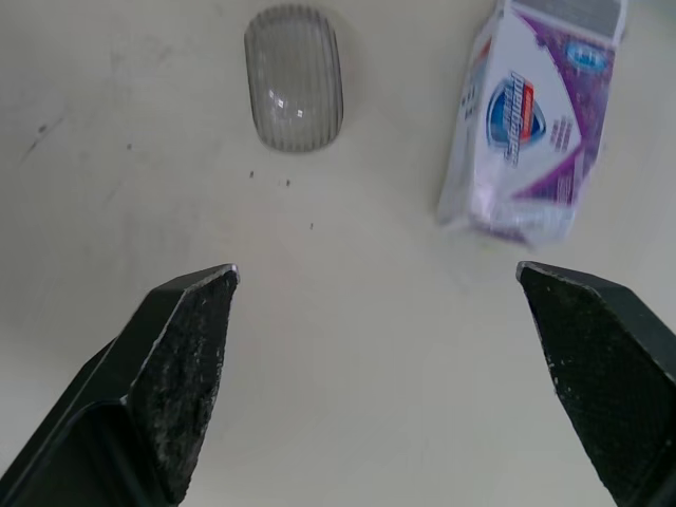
Q: which is nearer, the point at (183, 169) or the point at (592, 438)
A: point at (592, 438)
Q: Farther one, the point at (112, 60) or the point at (639, 484)?
A: point at (112, 60)
Q: Guess how far the point at (566, 365) is from the lens. (Unit: inches)
A: 3.2
Q: What's the distance to the point at (144, 339) from the camera position (inches)?
A: 2.5
Q: What's the camera's distance to the point at (604, 310) (inches)?
A: 2.8
Q: how far away is the point at (639, 484) from the point at (566, 365)
(Unit: inches)
A: 0.9
Q: Could you tell me how far apart the point at (183, 169) and the point at (112, 60) really are (inches)?
A: 2.4
